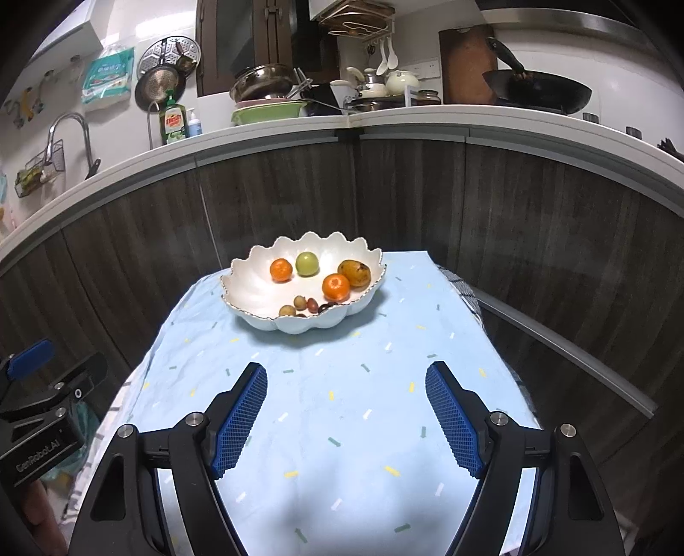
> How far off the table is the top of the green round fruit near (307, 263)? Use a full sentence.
The top of the green round fruit near (307, 263) is 4.9 centimetres above the table.
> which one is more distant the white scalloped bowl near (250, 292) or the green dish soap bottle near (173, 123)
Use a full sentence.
Of the white scalloped bowl near (250, 292) and the green dish soap bottle near (173, 123), the one sitting further away is the green dish soap bottle.
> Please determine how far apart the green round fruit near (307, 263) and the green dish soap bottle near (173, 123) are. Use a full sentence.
The green round fruit near (307, 263) and the green dish soap bottle near (173, 123) sit about 82.3 centimetres from each other.
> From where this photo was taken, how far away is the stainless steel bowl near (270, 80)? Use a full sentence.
Measured from the camera, the stainless steel bowl near (270, 80) is 70.1 centimetres away.
